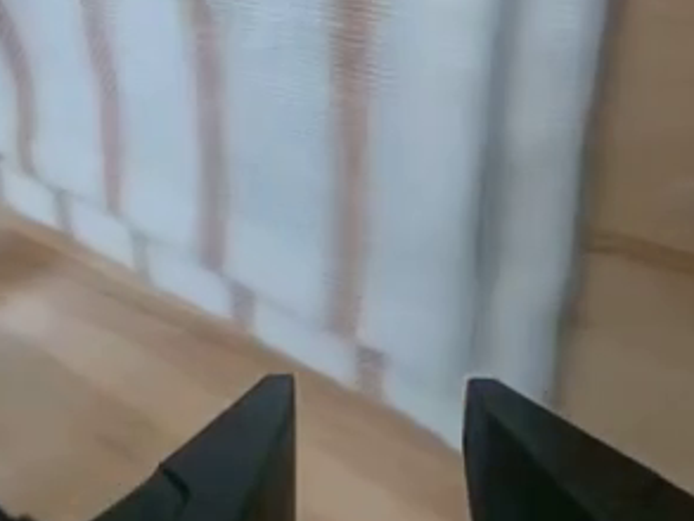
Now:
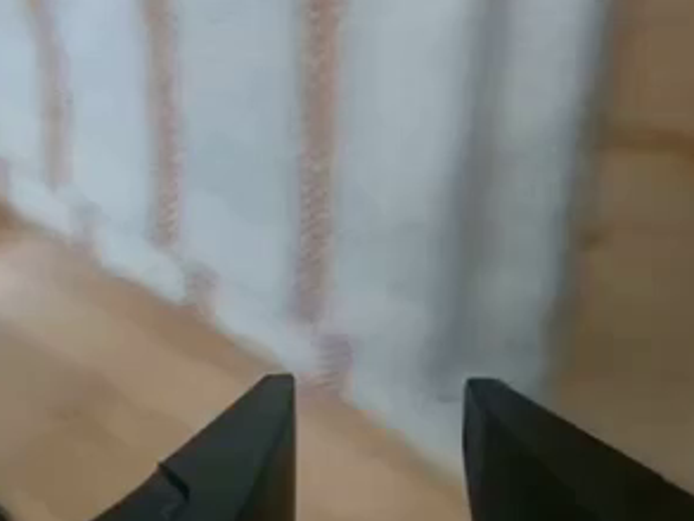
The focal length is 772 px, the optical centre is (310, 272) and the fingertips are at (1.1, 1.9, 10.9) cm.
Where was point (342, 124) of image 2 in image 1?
[371, 161]
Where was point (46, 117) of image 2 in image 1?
[106, 154]
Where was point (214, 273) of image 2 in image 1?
[255, 292]
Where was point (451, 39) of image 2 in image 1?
[463, 88]
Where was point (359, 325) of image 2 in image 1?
[384, 337]
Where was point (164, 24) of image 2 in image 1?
[213, 73]
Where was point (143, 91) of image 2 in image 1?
[194, 131]
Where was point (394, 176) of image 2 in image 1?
[416, 208]
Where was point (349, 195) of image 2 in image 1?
[377, 222]
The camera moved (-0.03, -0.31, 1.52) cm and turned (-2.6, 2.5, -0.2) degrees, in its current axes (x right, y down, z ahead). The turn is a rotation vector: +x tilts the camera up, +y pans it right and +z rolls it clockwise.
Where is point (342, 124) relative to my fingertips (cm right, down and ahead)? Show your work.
Match in image 1: (371, 161)
Lens distortion: small
Corrected for the turn = (371, 161) rotated by (2.6, -2.5, 0.2) degrees = (338, 125)
Parallax in x = 338 - 342 = -4 px, too small to triangulate
Depth ≈ 10.8 cm
Right of the camera = (x - centre x) · depth / focal length = (342 - 310) · 10.8 / 772 = 0.4 cm
Down from the camera = (y - centre y) · depth / focal length = (124 - 272) · 10.8 / 772 = -2.1 cm
Offset = (right, down, depth) - fingertips = (0.4, -2.1, 10.8) - (1.1, 1.9, 10.9) = (-0.7, -4.0, -0.1) cm
Is that point where the fingertips would close? no
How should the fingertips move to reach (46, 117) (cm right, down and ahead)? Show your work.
Match in image 1: (106, 154)
Lens distortion: small
Corrected for the turn = (106, 154) rotated by (2.6, -2.5, 0.2) degrees = (68, 115)
Parallax in x = 68 - 46 = 22 px
Pixels from centre = 68 - 310 = -242 px
Depth = (focal length · move right - pixels from centre · move ahead) / parallax = (772 · (-0.03) - (-242) · 1.52) / 22 = (-23.16 - (-367.84)) / 22 = 344.68 / 22 = 15.7 cm
Right of the camera = (x - centre x) · depth / focal length = (46 - 310) · 15.7 / 772 = -5.4 cm
Down from the camera = (y - centre y) · depth / focal length = (117 - 272) · 15.7 / 772 = -3.2 cm
Offset = (right, down, depth) - fingertips = (-5.4, -3.2, 15.7) - (1.1, 1.9, 10.9) = (-6.5, -5.1, 4.8) cm
Is that point where the fingertips would close? no
